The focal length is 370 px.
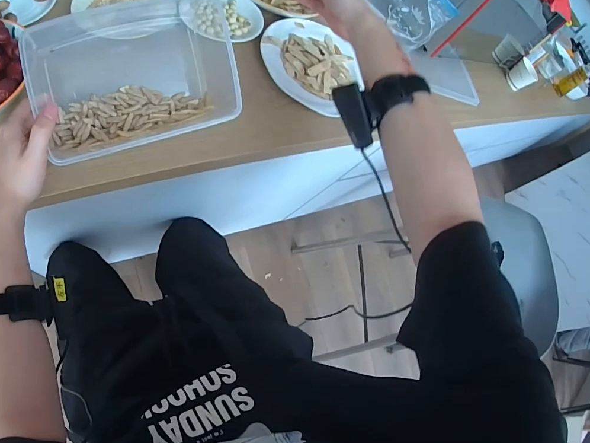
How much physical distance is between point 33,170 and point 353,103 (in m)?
0.33

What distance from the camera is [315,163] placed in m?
0.87

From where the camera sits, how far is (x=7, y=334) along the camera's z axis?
0.801 feet

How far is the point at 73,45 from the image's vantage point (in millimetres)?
331

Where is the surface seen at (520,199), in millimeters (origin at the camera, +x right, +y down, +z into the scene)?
(1404, -116, 1912)

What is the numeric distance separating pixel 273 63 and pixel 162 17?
0.18 meters

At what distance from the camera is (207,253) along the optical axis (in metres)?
0.69

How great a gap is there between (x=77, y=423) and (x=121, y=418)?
0.258 ft

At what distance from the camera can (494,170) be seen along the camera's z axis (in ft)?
7.14

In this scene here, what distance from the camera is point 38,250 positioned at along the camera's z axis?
0.62 meters

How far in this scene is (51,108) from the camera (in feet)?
0.90

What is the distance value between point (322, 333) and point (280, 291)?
9.16 inches

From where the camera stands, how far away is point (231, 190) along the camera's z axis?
82.3 cm

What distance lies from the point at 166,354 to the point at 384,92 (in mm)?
390

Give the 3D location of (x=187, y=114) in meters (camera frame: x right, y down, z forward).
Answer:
(-0.122, -0.126, 0.403)

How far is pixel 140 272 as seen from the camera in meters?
1.14

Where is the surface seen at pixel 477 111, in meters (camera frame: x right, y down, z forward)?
(0.496, -0.271, 0.841)
